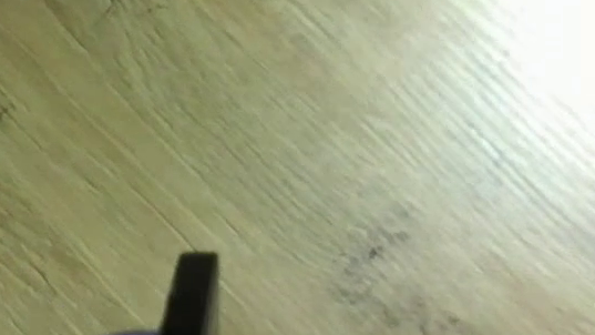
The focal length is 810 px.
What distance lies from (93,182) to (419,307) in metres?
0.130

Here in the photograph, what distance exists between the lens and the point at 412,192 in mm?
284

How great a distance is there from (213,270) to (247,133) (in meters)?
0.152

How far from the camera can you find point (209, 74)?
11.96 inches

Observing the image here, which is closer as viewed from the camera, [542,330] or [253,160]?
[542,330]

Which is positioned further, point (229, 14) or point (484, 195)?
point (229, 14)

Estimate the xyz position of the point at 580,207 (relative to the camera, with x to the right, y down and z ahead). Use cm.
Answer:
(9.3, 1.4, 27.3)

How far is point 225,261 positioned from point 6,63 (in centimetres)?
12.0

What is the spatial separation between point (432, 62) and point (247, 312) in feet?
0.360

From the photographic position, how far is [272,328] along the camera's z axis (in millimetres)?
286

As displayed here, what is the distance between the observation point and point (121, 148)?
30.7 centimetres

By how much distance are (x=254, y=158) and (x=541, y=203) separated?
0.331 feet

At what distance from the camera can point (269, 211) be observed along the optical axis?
29.3cm

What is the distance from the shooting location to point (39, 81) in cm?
31.7

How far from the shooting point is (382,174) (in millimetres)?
287

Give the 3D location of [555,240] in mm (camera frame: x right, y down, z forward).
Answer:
(86, 24, 273)

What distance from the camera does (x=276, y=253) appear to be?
0.290 metres

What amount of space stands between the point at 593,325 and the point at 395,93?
0.102 m

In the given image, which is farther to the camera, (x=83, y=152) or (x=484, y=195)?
(x=83, y=152)

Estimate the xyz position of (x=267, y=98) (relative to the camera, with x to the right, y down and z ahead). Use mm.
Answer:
(-11, -25, 299)

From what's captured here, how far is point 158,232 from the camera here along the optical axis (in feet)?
0.982
